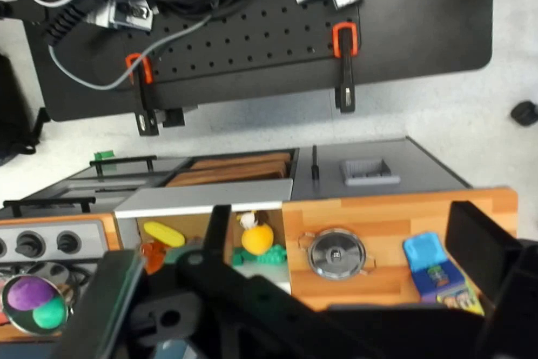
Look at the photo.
How far does the knob seen at 29,243 lie from the point of view of this shot (millimetres)?
760 mm
How broad is the round steel lid (millimetres)?
99 mm
How wide does the yellow fruit seen at 257,236 measure (millimetres)?
62 mm
